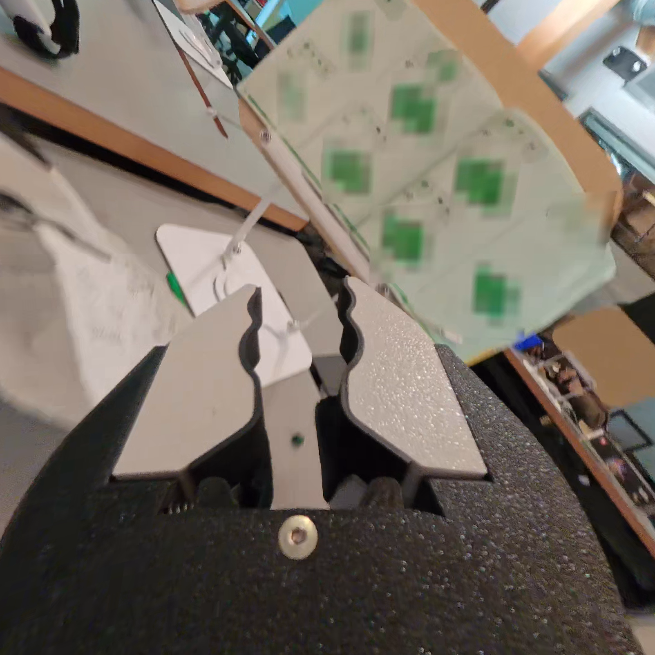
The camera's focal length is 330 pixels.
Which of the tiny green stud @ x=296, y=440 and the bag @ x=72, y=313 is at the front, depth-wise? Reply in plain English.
In this photo, of the tiny green stud @ x=296, y=440 and the bag @ x=72, y=313, the one closer to the camera is the bag.
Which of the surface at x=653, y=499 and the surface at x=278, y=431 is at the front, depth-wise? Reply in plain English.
In this photo, of the surface at x=653, y=499 and the surface at x=278, y=431, the one closer to the camera is the surface at x=278, y=431.
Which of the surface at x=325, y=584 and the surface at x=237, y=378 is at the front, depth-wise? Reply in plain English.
In this photo, of the surface at x=325, y=584 and the surface at x=237, y=378, the one closer to the camera is the surface at x=325, y=584.
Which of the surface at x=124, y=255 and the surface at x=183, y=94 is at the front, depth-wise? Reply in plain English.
In this photo, of the surface at x=124, y=255 and the surface at x=183, y=94, the one closer to the camera is the surface at x=124, y=255.
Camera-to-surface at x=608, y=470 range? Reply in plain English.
The z-distance from the camera to the surface at x=608, y=470 is 153.8 centimetres.
